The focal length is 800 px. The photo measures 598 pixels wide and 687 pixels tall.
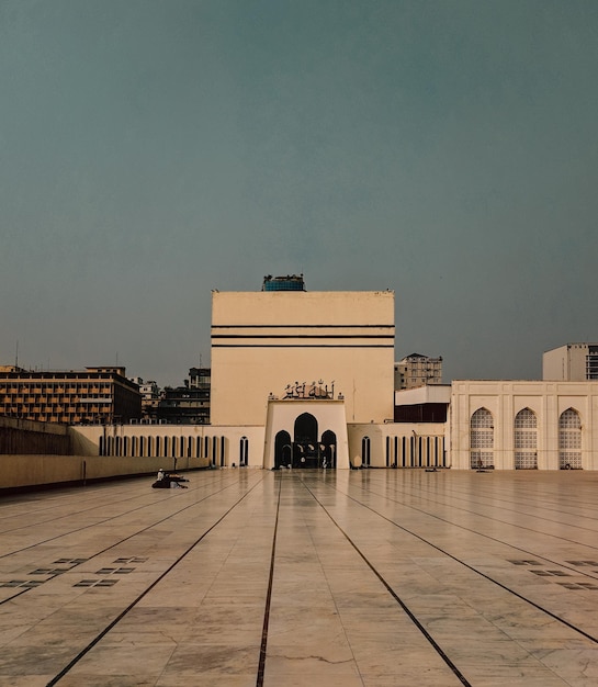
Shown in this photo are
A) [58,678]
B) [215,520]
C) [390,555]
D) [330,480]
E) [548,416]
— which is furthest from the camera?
[548,416]

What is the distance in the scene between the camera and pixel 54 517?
1997cm

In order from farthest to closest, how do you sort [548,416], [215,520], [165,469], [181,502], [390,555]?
1. [548,416]
2. [165,469]
3. [181,502]
4. [215,520]
5. [390,555]

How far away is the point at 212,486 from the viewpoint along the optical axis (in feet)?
128

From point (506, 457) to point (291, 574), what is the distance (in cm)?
6667

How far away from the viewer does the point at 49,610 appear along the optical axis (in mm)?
8562

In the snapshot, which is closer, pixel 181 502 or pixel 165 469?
pixel 181 502

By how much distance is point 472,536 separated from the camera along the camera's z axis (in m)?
16.5

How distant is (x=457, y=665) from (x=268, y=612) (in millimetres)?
2623

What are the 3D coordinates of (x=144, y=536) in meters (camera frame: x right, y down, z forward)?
(-3.12, 3.88, 16.06)

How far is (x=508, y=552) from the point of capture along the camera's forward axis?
13.8 metres

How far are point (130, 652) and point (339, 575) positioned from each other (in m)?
4.73

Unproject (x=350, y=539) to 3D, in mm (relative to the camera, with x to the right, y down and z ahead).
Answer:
(1020, 3875, 15758)

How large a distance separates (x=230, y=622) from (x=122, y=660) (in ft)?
5.40

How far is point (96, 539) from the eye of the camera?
15320mm

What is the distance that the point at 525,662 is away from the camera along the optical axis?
6.62 m

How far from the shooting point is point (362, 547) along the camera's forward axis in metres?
14.5

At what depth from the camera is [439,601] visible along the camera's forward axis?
9.17m

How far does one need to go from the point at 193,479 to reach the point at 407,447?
35193 mm

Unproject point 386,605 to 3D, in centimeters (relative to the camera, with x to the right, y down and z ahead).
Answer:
(99, 294, 895)

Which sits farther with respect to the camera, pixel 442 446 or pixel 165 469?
pixel 442 446

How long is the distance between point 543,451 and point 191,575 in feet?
224

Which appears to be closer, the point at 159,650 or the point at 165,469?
the point at 159,650
